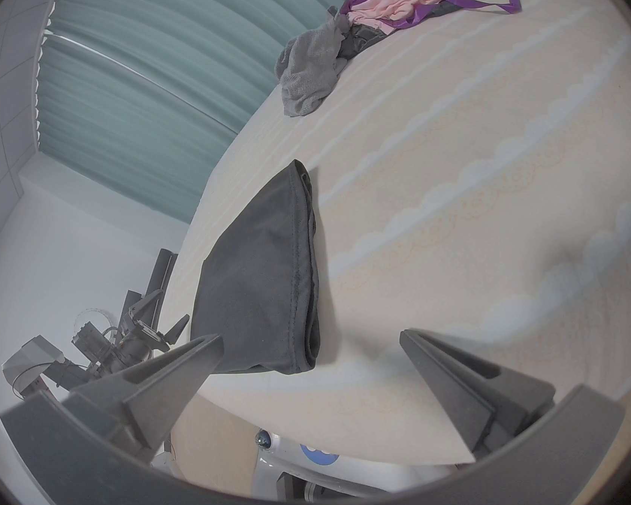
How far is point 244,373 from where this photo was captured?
18.5 centimetres

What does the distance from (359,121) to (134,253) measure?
277.2 cm

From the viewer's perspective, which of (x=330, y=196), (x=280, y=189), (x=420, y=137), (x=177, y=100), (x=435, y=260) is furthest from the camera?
(x=177, y=100)

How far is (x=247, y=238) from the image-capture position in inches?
9.51

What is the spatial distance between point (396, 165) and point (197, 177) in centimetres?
220.2

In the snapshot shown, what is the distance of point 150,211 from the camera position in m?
2.01

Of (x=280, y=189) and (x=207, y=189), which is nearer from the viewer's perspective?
(x=280, y=189)

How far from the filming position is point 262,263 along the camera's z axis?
196 millimetres

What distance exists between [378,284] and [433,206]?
6.0 cm

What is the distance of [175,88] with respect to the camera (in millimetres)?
991

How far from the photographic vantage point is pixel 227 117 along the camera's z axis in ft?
4.25

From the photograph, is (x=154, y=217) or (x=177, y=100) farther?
(x=154, y=217)

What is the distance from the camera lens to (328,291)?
0.15 m

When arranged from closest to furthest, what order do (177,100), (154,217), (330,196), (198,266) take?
(330,196) < (198,266) < (177,100) < (154,217)

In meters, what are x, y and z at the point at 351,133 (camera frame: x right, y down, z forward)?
(0.042, -0.133, 0.196)

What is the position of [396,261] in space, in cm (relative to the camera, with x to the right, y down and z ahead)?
(5.0, 0.6, 11.7)

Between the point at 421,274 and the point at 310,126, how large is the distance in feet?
0.96

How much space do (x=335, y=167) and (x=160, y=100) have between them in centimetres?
191.9

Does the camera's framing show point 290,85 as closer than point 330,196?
No

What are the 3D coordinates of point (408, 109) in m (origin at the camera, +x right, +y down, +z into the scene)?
(0.089, -0.131, 0.144)

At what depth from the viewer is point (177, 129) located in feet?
4.21

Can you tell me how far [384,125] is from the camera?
0.16 m

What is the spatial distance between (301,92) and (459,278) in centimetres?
35.2
